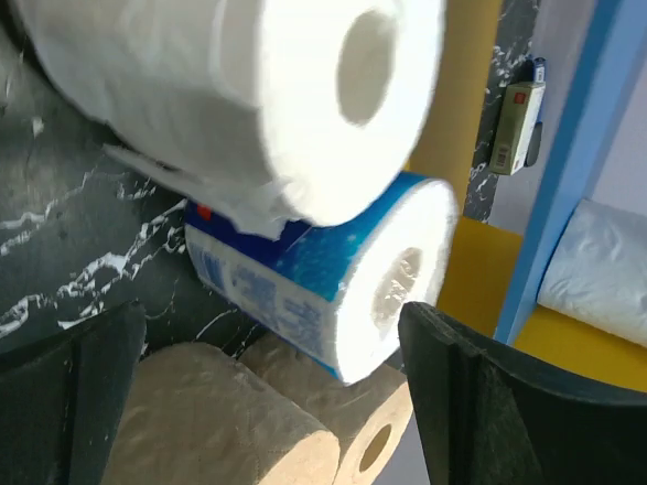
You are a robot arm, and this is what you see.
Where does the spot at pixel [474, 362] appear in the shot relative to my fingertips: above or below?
Below.
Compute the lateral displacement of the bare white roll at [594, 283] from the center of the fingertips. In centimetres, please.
25.3 centimetres to the right.
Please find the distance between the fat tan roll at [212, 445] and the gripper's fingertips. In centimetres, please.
Approx. 9.8 centimetres.
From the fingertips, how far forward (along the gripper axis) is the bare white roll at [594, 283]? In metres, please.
Approx. 0.120 metres.
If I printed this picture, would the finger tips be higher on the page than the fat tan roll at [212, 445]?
Yes.
